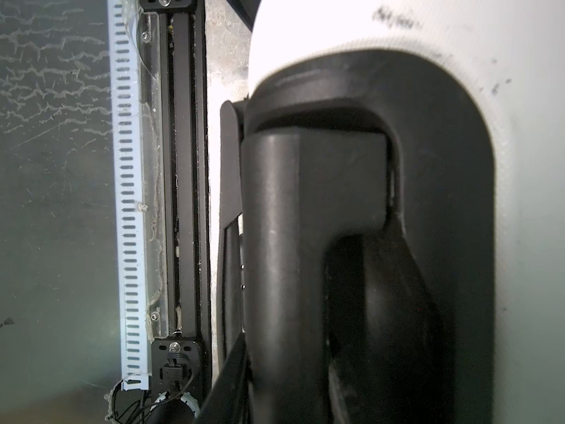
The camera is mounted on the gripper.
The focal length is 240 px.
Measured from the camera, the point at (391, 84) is 0.064 metres away.
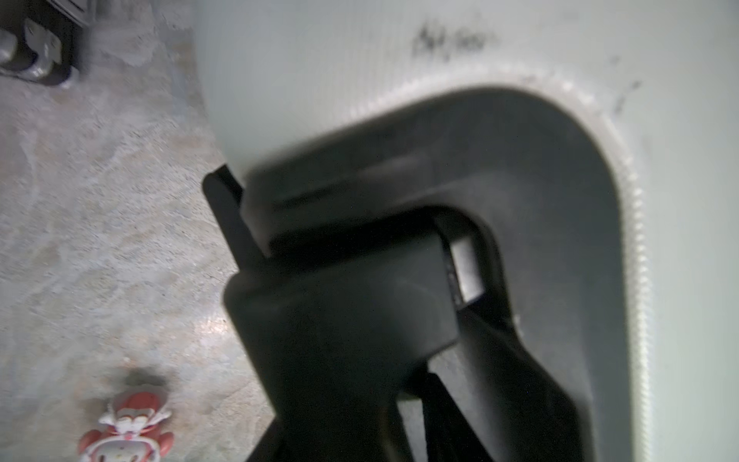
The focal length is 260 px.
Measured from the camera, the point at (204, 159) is 0.206 metres away.
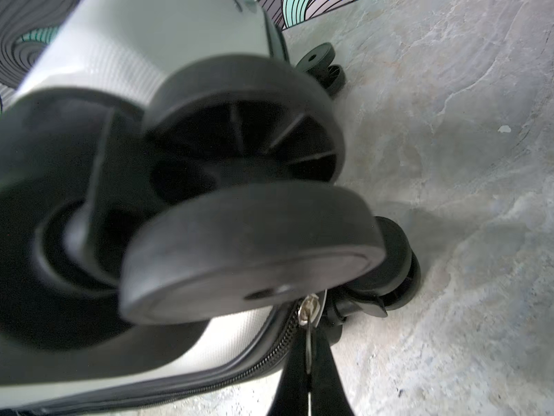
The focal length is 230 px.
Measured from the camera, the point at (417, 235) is 0.184 metres away.
